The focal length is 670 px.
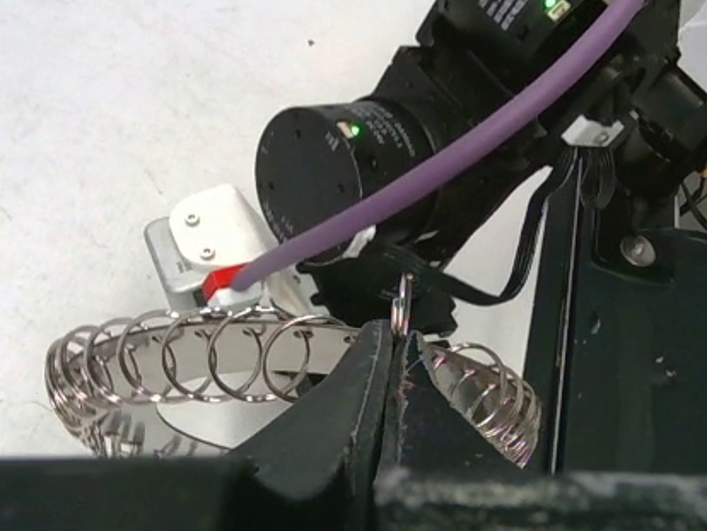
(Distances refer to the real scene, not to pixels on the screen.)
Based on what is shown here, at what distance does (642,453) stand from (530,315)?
0.13 meters

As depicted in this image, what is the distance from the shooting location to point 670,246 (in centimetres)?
54.1

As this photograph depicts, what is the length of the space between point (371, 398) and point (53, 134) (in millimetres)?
496

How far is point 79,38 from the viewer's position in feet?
1.90

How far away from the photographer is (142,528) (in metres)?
0.03

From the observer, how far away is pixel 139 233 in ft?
1.61

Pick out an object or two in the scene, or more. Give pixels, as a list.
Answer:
- keyring [216,357]

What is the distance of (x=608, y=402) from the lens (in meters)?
0.47

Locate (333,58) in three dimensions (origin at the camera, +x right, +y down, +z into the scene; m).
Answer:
(-0.017, -0.186, 0.608)

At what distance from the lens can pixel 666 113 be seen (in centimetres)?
47.3

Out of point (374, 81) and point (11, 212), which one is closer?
point (11, 212)

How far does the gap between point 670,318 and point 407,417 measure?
48.6cm

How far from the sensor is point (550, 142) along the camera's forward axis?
0.25m

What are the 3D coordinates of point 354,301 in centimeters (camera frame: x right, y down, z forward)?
(0.1, 1.6, 30.4)

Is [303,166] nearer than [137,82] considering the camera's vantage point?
Yes

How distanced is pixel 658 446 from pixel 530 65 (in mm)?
341

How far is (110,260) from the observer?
47.8cm

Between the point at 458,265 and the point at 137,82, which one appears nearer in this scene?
the point at 458,265
